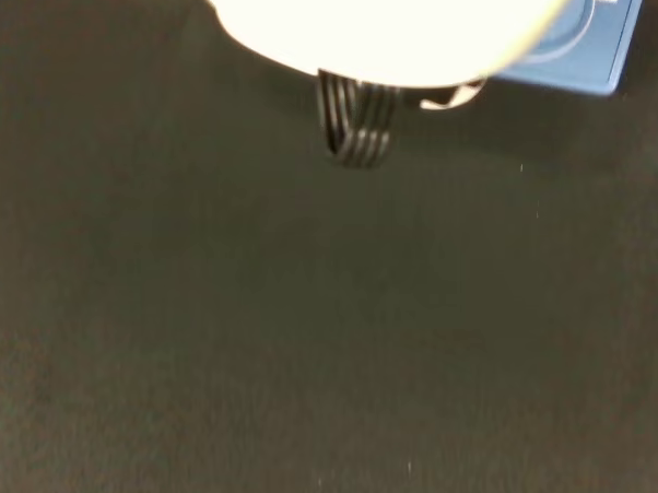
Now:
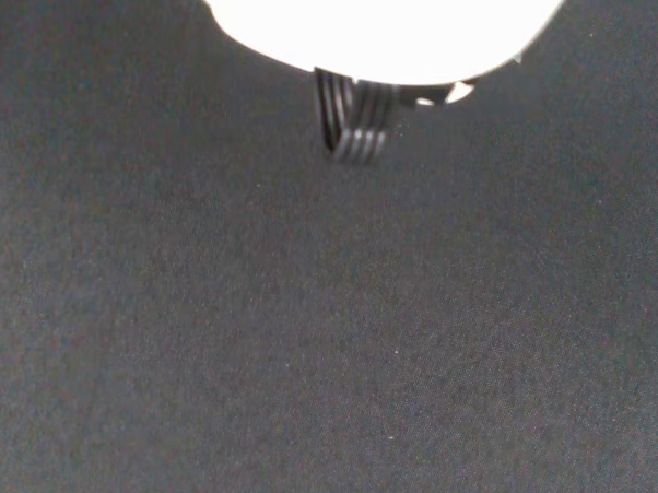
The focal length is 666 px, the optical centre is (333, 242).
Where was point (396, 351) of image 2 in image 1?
[407, 467]
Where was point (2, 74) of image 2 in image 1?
[101, 259]
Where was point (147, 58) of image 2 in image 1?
[208, 242]
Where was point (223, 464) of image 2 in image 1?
out of view
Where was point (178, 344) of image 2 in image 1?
[228, 467]
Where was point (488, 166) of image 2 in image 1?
[468, 311]
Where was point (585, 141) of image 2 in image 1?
[540, 290]
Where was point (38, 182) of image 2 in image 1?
[123, 338]
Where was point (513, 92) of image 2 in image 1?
[481, 255]
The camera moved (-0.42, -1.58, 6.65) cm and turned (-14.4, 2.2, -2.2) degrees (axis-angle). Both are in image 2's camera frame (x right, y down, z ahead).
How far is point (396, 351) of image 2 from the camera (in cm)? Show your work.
In image 1: (407, 467)
Lens distortion: small
With the camera's turn undone = (407, 467) rotated by (14.4, -2.2, 2.2) degrees = (373, 293)
Disparity in y = 293 - 351 = -58 px
Pixels from centre = 293 - 242 = 51 px
Depth = (focal length × move down - pixels from centre × move ahead) / disparity = (666 × (-1.58) - 51 × 6.65) / (-58) = (-1052.28 - 339.15) / (-58) = -1391.43 / (-58) = 24.0 cm
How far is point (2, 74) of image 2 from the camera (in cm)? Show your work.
In image 1: (101, 259)
Lens distortion: small
With the camera's turn undone = (101, 259) rotated by (14.4, -2.2, 2.2) degrees = (68, 78)
Disparity in x = 68 - 2 = 66 px
Pixels from centre = 68 - 333 = -265 px
Depth = (focal length × move right - pixels from centre × move ahead) / disparity = (666 × (-0.42) - (-265) × 6.65) / 66 = (-279.72 - (-1762.25)) / 66 = 1482.53 / 66 = 22.5 cm
